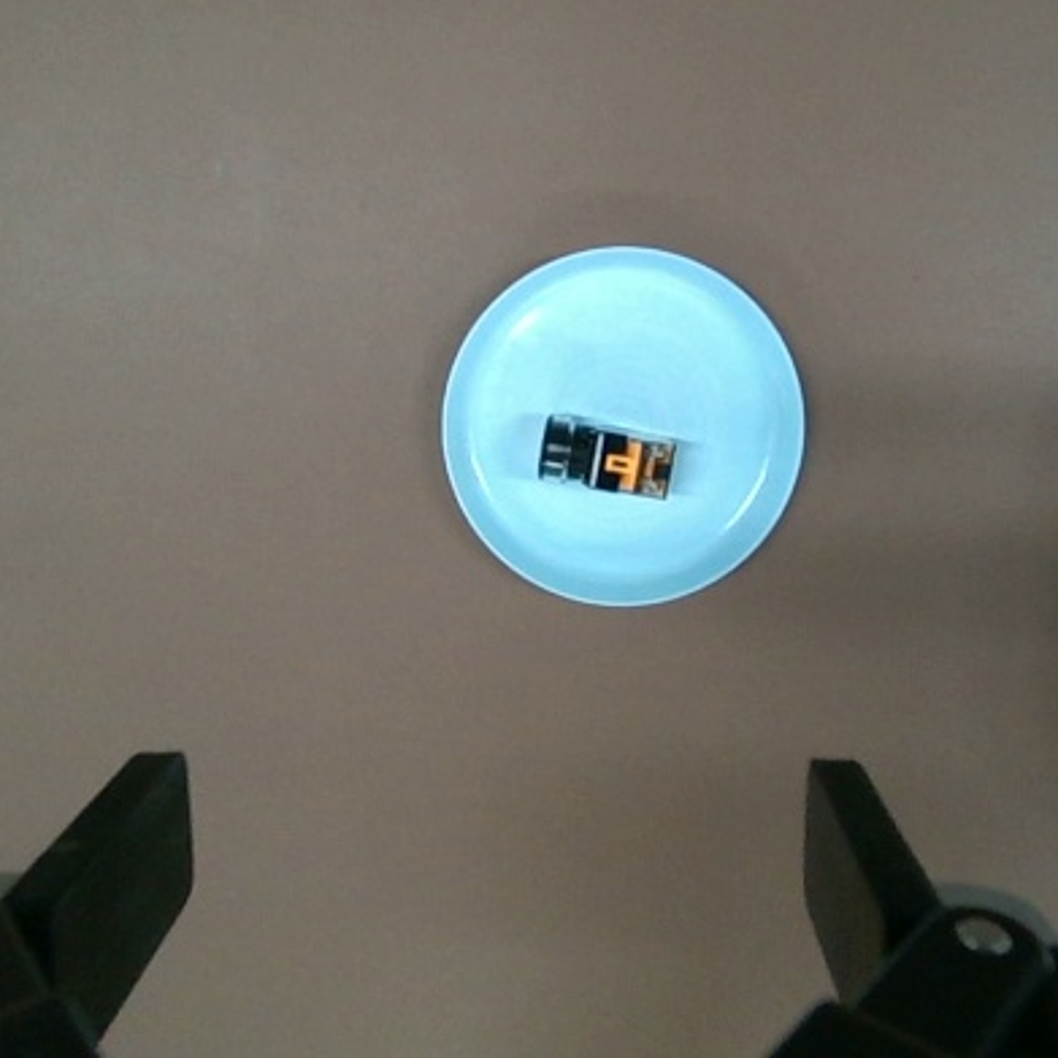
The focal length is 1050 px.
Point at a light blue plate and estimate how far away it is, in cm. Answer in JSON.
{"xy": [637, 339], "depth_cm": 55.0}
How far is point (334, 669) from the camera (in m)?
0.574
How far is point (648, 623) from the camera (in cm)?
56.8
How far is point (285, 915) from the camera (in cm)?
58.7
